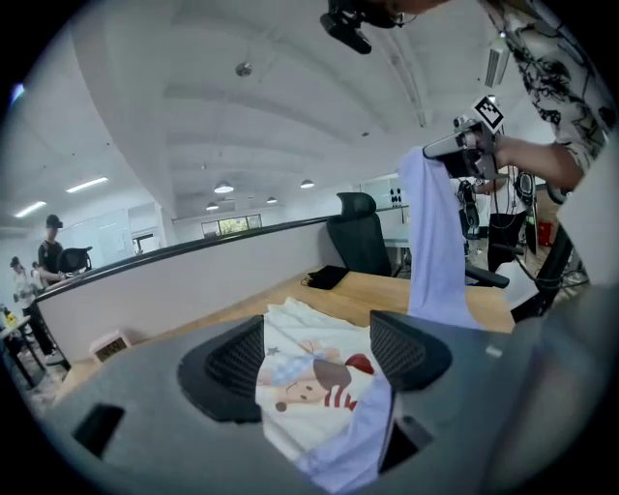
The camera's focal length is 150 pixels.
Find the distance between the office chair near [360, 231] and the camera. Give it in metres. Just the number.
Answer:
0.861
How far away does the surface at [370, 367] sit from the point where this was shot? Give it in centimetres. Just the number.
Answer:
20.1
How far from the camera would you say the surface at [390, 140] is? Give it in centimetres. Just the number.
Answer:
393.7
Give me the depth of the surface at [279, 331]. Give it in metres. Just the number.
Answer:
0.324
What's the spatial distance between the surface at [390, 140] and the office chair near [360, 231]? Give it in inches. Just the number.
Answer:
200.8
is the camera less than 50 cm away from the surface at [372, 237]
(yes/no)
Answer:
No.
